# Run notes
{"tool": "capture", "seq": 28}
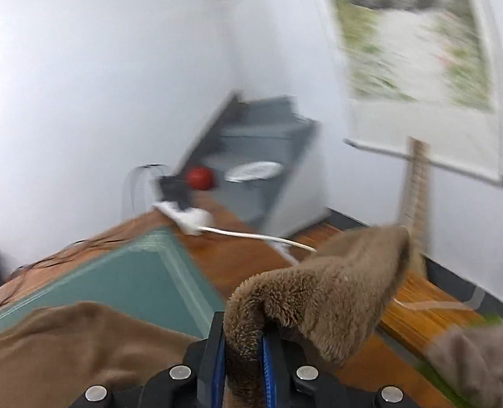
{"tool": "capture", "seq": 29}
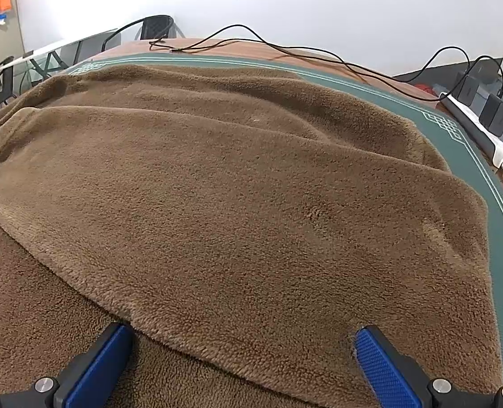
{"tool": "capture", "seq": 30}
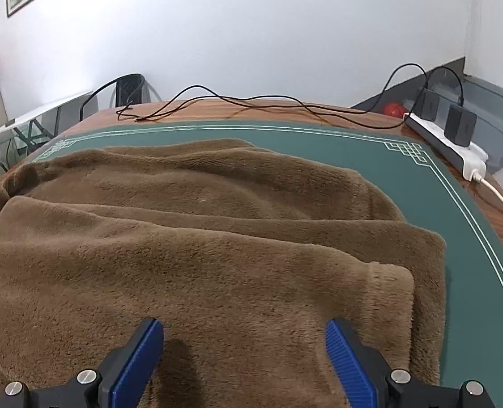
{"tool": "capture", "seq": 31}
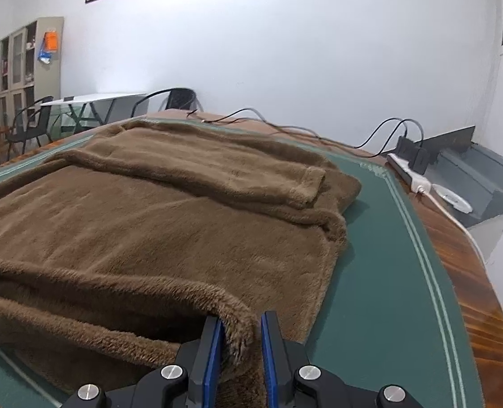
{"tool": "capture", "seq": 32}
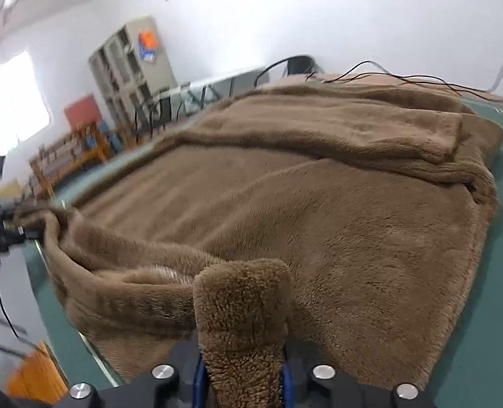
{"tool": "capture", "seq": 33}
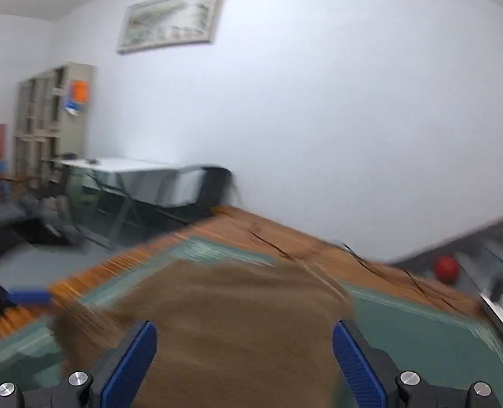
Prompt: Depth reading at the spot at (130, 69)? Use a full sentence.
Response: Measured from the camera, the spot at (130, 69) is 2.48 meters away.

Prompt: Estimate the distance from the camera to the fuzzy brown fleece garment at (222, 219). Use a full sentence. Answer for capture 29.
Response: In camera coordinates, the fuzzy brown fleece garment at (222, 219) has a depth of 0.14 meters.

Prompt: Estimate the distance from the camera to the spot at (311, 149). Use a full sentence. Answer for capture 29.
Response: The estimated depth of the spot at (311, 149) from the camera is 0.18 meters.

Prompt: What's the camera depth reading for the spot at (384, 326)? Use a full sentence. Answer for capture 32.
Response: The range from the camera to the spot at (384, 326) is 0.11 meters.

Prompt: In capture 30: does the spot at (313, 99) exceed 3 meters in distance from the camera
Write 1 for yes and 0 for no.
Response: 0

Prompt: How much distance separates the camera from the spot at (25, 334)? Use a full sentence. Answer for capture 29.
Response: From the lens, the spot at (25, 334) is about 0.08 meters away.

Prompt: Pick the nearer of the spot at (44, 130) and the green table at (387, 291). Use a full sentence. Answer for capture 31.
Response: Of the green table at (387, 291) and the spot at (44, 130), the one nearer the lens is the green table at (387, 291).

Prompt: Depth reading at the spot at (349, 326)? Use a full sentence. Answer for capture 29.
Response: The spot at (349, 326) sits 0.10 meters from the camera.

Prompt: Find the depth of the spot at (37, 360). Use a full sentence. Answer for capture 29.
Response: The depth at the spot at (37, 360) is 0.07 meters.

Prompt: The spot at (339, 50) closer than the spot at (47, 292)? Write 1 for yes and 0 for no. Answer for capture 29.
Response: 0

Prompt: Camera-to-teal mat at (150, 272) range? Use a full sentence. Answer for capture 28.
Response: Along the camera's viewing axis, the teal mat at (150, 272) is 0.46 meters out.

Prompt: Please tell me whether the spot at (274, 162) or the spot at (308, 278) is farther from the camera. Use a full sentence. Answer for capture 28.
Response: Between the spot at (274, 162) and the spot at (308, 278), the object deeper in the scene is the spot at (274, 162).

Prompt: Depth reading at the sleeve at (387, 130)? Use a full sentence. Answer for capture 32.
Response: From the lens, the sleeve at (387, 130) is about 0.24 meters away.

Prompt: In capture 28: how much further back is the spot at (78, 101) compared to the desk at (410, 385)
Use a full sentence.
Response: Along the optical axis, the spot at (78, 101) is offset behind the desk at (410, 385) by 1.50 meters.

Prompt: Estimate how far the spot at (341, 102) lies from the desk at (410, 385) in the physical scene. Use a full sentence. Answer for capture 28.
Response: The direct distance between the desk at (410, 385) and the spot at (341, 102) works out to 1.28 meters.

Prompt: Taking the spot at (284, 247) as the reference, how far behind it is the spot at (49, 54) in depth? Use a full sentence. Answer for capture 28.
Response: The depth gap between the spot at (284, 247) and the farther spot at (49, 54) is 1.00 meters.

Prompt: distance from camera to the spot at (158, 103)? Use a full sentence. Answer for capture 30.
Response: The camera is separated from the spot at (158, 103) by 0.68 meters.

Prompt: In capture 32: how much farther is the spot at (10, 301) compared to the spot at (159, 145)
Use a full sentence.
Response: Seen from the camera, the spot at (10, 301) lies further off than the spot at (159, 145) by about 1.10 meters.

